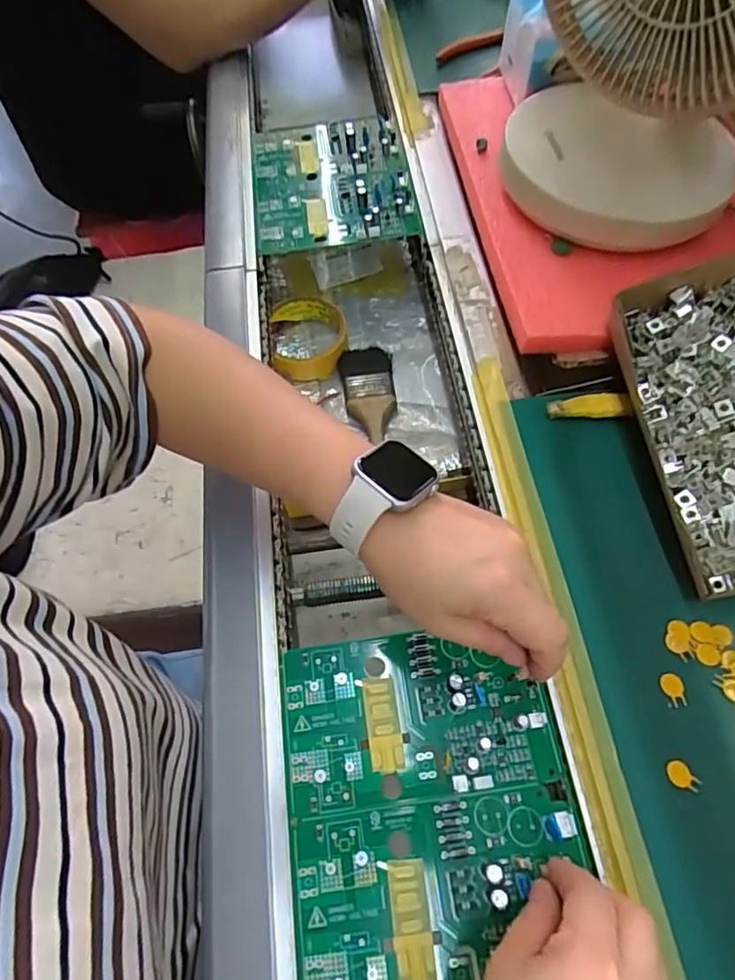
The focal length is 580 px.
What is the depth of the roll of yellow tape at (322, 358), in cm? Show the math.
Edges: (308, 298), (308, 383)
Physical size ≈ 8.7 cm
Apparent size = 383 − 298 = 85 px
Depth = focal length × physical size ÷ apparent size = 580 × 8.7 ÷ 85 = 59.4 cm
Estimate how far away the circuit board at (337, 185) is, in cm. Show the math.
Edges: (254, 195), (409, 175)
Physical size ≈ 16.1 cm
Apparent size = √((409 − 254)² + (195 − 175)²) = 156 px
Depth = focal length × physical size ÷ apparent size = 580 × 16.1 ÷ 156 = 59.9 cm
